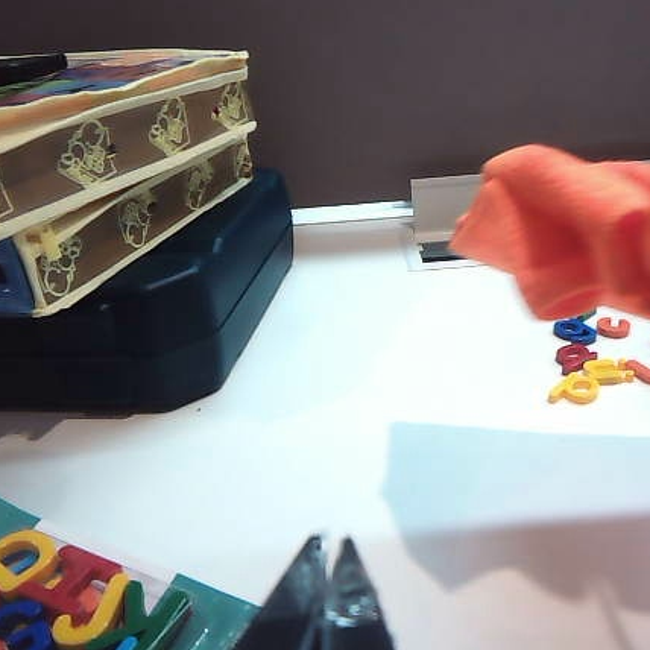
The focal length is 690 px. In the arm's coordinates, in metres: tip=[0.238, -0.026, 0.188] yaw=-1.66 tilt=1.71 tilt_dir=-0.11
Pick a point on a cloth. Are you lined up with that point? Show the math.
Cloth: at (596, 236)
Spot straight below the gripper: below the image
Offset right in the image ≈ 0.076 m
Offset up in the image ≈ 0.143 m
Image right, in the arm's axes = (cos(yaw), sin(yaw)) = (cos(-1.66), sin(-1.66)) = (-0.089, -0.996)
Image up, in the arm's axes = (-sin(yaw), cos(yaw)) = (0.996, -0.089)
Move = offset right × image right + offset up × image up = 0.076 × (-0.089, -0.996) + 0.143 × (0.996, -0.089) = (0.136, -0.088) m
New position = tip + move = (0.238, -0.026) + (0.136, -0.088) = (0.374, -0.114) m
Distance to move = √(0.136² + (-0.088)²) = 0.162 m
Lined up (within 0.02 m)? 0.162 ≥ 0.02, so no
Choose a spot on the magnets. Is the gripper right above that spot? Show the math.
Magnets: at (605, 375)
Spot straight below the gripper: below the image
Offset right in the image ≈ 0.128 m
Offset up in the image ≈ 0.317 m
Image right, in the arm's axes = (cos(yaw), sin(yaw)) = (cos(-1.66), sin(-1.66)) = (-0.089, -0.996)
Image up, in the arm's axes = (-sin(yaw), cos(yaw)) = (0.996, -0.089)
Move = offset right × image right + offset up × image up = 0.128 × (-0.089, -0.996) + 0.317 × (0.996, -0.089) = (0.304, -0.156) m
New position = tip + move = (0.238, -0.026) + (0.304, -0.156) = (0.542, -0.182) m
Distance to move = √(0.304² + (-0.156)²) = 0.342 m
Lined up (within 0.02 m)? 0.342 ≥ 0.02, so no
